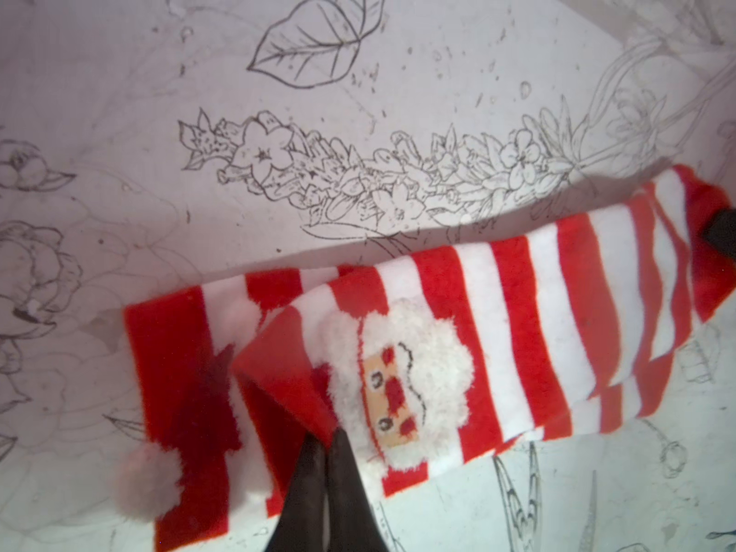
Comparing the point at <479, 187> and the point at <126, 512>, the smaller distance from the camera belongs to the point at <126, 512>.
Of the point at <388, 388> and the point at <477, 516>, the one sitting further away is the point at <477, 516>.
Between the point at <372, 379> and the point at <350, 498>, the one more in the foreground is the point at <350, 498>.
